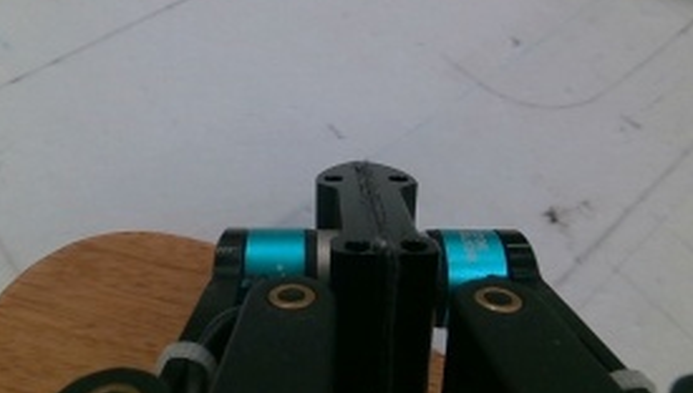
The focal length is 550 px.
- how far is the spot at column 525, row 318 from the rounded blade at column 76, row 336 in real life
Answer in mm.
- Around 81 mm.
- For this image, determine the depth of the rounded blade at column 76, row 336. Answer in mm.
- Around 101 mm.
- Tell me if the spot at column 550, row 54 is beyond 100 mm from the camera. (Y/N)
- Y.
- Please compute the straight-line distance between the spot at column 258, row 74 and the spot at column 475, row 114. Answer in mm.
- Around 60 mm.
